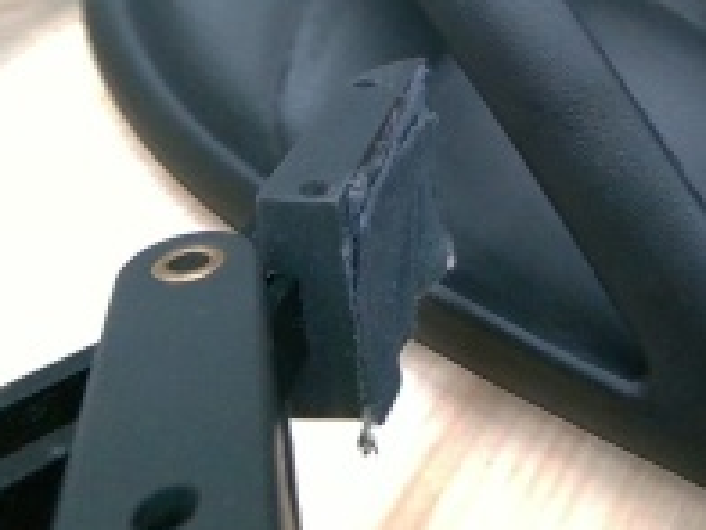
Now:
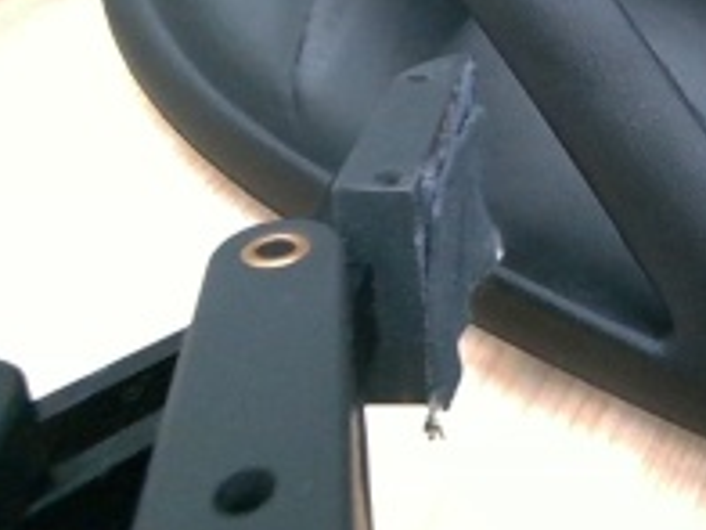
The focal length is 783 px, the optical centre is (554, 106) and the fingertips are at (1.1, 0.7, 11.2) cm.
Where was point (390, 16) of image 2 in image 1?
[376, 44]
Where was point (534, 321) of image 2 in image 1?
[505, 355]
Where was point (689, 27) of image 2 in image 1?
[674, 55]
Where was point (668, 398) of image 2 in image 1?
[641, 436]
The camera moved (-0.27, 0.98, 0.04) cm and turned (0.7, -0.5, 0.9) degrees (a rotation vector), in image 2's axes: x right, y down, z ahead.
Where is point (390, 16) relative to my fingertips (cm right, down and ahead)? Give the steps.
Same point in image 1: (376, 44)
Lens distortion: small
Corrected for the turn = (376, 44) rotated by (-0.7, 0.5, -0.9) degrees = (382, 56)
Shift in y = 56 - 16 = 40 px
Pixels from centre = 56 - 106 = -50 px
Depth = (focal length · move down - pixels from centre · move ahead) / shift = (783 · 0.98 - (-50) · 0.04) / 40 = (767.34 - (-2)) / 40 = 769.34 / 40 = 19.2 cm
Right of the camera = (x - centre x) · depth / focal length = (390 - 554) · 19.2 / 783 = -4.0 cm
Down from the camera = (y - centre y) · depth / focal length = (16 - 106) · 19.2 / 783 = -2.2 cm
From the fingertips = (right, down, depth) - fingertips = (-4.0, -2.2, 19.2) - (1.1, 0.7, 11.2) = (-5.1, -2.9, 8.0) cm
Between the fingers? no
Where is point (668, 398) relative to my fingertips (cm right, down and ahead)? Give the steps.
Same point in image 1: (641, 436)
Lens distortion: small
Corrected for the turn = (641, 436) rotated by (-0.7, 0.5, -0.9) degrees = (654, 446)
Shift in y = 446 - 398 = 48 px
Pixels from centre = 446 - 106 = 340 px
Depth = (focal length · move down - pixels from centre · move ahead) / shift = (783 · 0.98 - 340 · 0.04) / 48 = (767.34 - 13.6) / 48 = 753.74 / 48 = 15.7 cm
Right of the camera = (x - centre x) · depth / focal length = (668 - 554) · 15.7 / 783 = 2.3 cm
Down from the camera = (y - centre y) · depth / focal length = (398 - 106) · 15.7 / 783 = 5.9 cm
From the fingertips = (right, down, depth) - fingertips = (2.3, 5.9, 15.7) - (1.1, 0.7, 11.2) = (1.2, 5.2, 4.5) cm
Between the fingers? no
